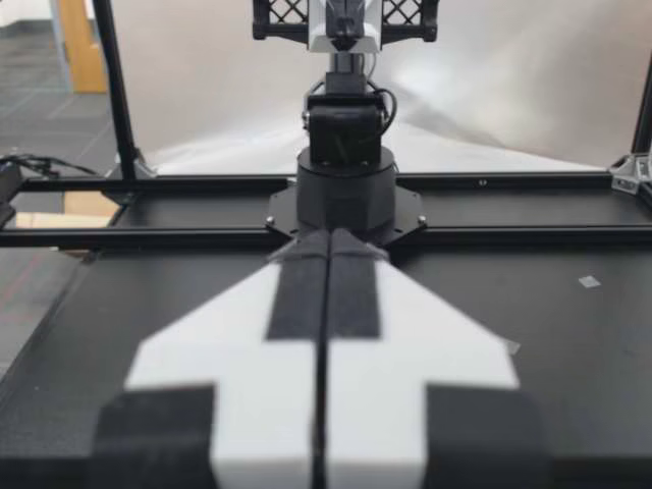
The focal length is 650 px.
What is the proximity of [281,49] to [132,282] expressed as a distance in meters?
0.532

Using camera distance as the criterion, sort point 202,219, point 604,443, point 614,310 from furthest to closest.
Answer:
1. point 202,219
2. point 614,310
3. point 604,443

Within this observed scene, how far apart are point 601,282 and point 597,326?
92 millimetres

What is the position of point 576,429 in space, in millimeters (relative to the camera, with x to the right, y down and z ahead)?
(208, 144, 532)

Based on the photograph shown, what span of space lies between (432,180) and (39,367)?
2.019 ft

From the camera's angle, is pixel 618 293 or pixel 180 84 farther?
pixel 180 84

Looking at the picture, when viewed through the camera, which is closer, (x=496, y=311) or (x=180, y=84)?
(x=496, y=311)

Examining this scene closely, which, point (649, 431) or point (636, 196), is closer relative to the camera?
point (649, 431)

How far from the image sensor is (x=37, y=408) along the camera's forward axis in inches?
22.38

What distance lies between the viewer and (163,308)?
0.708 meters

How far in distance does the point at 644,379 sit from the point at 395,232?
1.041ft

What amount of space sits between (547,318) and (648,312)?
108 millimetres

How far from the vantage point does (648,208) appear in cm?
91.0

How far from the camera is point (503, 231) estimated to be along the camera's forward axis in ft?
2.663

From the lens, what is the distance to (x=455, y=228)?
81.8 centimetres

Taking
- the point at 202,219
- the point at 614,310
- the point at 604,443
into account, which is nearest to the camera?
the point at 604,443

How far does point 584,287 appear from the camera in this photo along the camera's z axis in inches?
28.57

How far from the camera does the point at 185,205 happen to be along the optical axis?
0.956 m

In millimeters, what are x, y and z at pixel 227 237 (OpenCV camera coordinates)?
(-122, -21, 830)

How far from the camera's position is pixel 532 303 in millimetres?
700

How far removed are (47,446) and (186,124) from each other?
0.725 metres

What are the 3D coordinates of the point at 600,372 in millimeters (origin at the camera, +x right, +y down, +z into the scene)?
(255, 109, 594)

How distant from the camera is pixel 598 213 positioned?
0.903 metres
